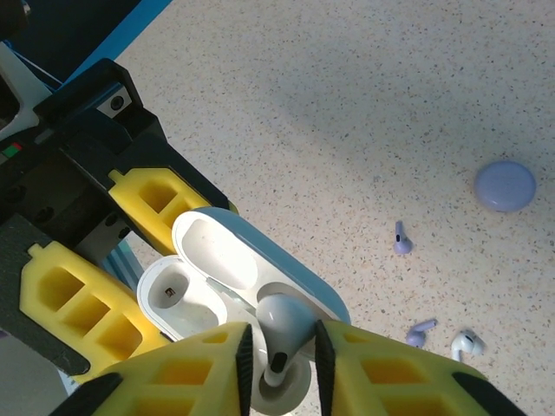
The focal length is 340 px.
Between the case @ (173,295) and the wireless bluetooth earbuds @ (284,325), the one farther from the gripper's fingertips is the case.
In this photo, the way the flat round purple disc @ (505,185) must go, left or right, to reach the case @ (173,295) is left.
the wireless bluetooth earbuds @ (284,325) is the destination; in depth from the camera, the flat round purple disc @ (505,185) goes closer
Vertical direction of the case @ (173,295) from the flat round purple disc @ (505,185) in the frame: down
